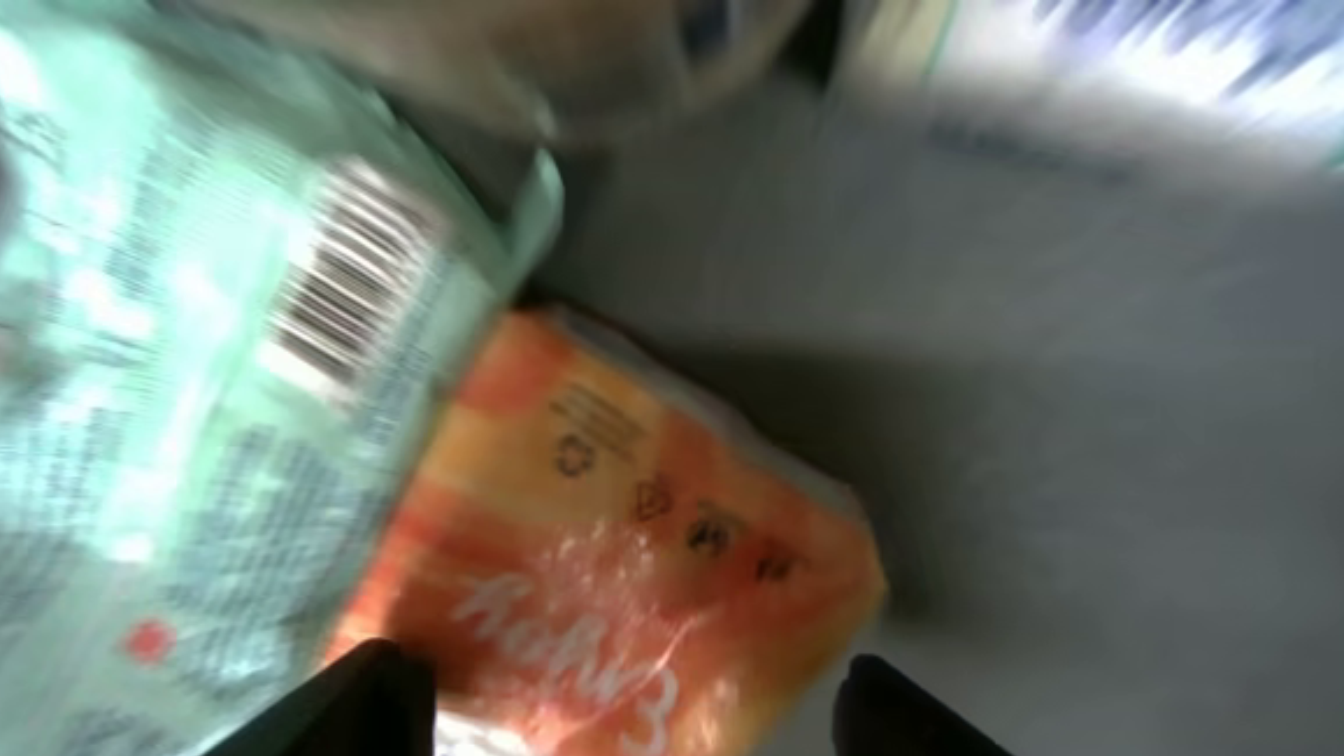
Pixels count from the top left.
From the barcode located at (347, 301) to the orange packet located at (626, 580): what is the 3D move in camera-relative left/right, up/down and forward/back?
a) left: 4 centimetres / up: 3 centimetres / back: 0 centimetres
b) left: 4 centimetres / down: 3 centimetres / back: 0 centimetres
c) right: 4 centimetres / down: 3 centimetres / back: 0 centimetres
d) right: 4 centimetres / up: 3 centimetres / back: 0 centimetres
c
The orange packet doesn't move. Which way, right or left, does the white-and-green package need to travel in the image to reach it?
a) right
b) left
a
With the white-and-green package as the fixed target, is the orange packet moved down or up in the image?
a) down
b) up
b
